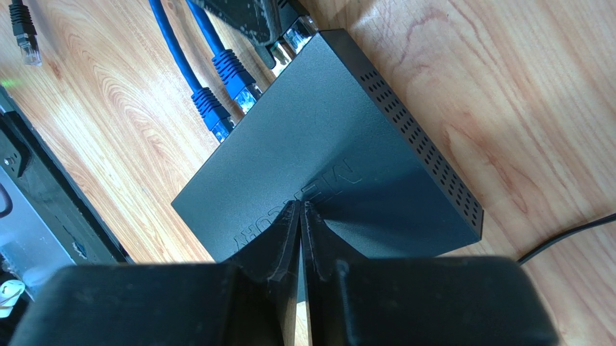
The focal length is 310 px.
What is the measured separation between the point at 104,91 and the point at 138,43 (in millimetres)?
68

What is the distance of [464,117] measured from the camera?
4.88 inches

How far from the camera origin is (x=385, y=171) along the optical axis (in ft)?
0.397

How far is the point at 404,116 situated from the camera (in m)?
0.126

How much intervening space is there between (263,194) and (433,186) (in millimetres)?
83

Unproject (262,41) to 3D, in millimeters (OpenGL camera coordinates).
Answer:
(-16, 50, -119)

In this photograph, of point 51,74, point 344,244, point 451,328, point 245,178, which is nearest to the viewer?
point 451,328

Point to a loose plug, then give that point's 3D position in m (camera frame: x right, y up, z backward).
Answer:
(25, 32), at (-0.213, 0.107, -0.236)

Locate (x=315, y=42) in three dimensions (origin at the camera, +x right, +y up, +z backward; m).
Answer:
(0.004, 0.048, -0.115)

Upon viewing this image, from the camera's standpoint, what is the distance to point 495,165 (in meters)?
0.125

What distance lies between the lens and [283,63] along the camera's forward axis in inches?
5.25

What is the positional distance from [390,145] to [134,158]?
229mm

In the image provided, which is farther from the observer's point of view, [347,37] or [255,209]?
[255,209]

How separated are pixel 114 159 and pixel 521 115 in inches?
11.88

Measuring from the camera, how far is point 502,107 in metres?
0.116

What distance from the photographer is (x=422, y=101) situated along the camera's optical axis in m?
0.129

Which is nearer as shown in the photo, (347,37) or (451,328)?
(451,328)

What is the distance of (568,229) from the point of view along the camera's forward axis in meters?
0.121
